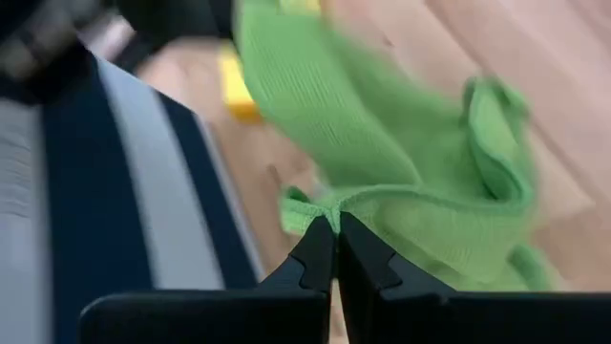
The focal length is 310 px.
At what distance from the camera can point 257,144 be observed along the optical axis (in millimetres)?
390

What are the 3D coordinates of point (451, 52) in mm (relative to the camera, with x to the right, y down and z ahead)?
(132, -114, 283)

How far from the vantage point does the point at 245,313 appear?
3.5 cm

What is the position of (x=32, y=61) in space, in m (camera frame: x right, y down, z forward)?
(-0.119, -0.049, 0.132)

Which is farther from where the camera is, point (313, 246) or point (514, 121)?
point (514, 121)

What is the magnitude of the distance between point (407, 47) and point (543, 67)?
117 mm

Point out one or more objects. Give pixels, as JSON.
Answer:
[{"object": "towel", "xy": [320, 203]}]

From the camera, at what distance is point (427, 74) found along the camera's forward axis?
0.292 m

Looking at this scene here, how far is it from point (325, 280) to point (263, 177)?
32.0 cm

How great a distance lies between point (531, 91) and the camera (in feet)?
0.803

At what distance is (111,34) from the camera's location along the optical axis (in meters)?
0.600

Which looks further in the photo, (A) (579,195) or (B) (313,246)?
(A) (579,195)

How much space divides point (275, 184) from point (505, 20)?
273 mm

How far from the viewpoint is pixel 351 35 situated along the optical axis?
13.51 inches

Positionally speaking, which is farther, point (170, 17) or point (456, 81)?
point (456, 81)

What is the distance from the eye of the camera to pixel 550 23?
24.5cm

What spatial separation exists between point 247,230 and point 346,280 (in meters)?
0.301

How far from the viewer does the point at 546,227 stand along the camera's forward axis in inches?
8.92
